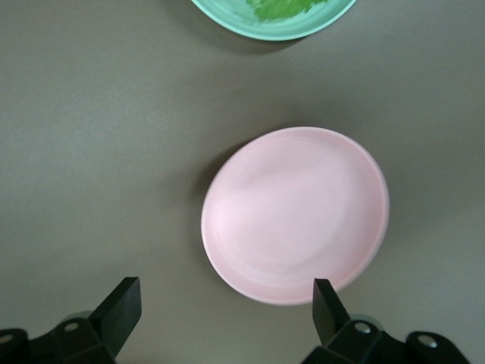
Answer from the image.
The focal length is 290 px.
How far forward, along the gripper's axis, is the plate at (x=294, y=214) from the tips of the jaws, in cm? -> approximately 16 cm
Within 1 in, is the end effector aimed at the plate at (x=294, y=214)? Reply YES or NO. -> NO
